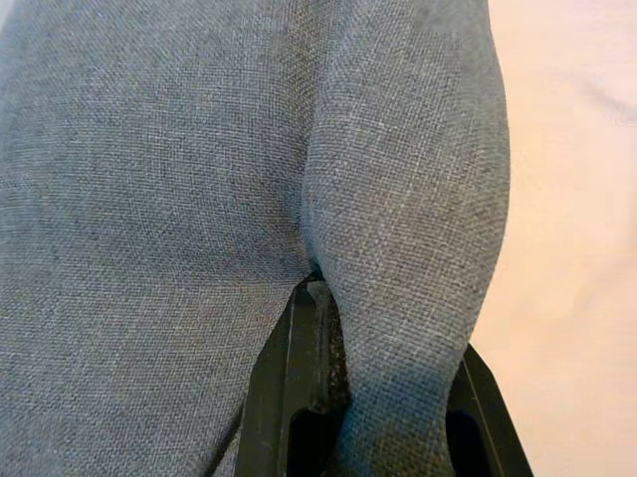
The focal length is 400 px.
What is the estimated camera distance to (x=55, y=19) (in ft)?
0.376

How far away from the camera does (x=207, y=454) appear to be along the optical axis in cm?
8.6

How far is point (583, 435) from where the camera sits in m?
0.306

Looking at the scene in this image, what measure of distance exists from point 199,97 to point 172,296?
5.0 centimetres

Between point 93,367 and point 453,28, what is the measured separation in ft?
0.368

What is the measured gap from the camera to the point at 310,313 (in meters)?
0.081

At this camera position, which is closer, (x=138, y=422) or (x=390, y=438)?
(x=390, y=438)

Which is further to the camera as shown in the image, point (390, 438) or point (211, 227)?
point (211, 227)

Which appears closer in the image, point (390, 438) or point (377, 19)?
point (390, 438)

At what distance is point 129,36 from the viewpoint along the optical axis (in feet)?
0.339

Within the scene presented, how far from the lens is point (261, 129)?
9.5 centimetres

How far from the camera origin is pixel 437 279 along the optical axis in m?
0.066

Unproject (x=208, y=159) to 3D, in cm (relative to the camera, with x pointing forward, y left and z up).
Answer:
(9.6, 2.6, 1.8)

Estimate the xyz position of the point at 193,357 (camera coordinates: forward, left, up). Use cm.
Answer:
(9.5, 2.9, -2.9)

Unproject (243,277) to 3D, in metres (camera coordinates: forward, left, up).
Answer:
(0.104, 0.019, -0.011)

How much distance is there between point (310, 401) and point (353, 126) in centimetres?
5.1

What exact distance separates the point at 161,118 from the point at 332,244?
56mm

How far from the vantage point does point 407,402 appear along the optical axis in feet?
0.204

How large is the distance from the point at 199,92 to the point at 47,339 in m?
0.071

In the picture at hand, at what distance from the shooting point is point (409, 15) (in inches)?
3.40

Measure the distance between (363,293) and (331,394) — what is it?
0.017m
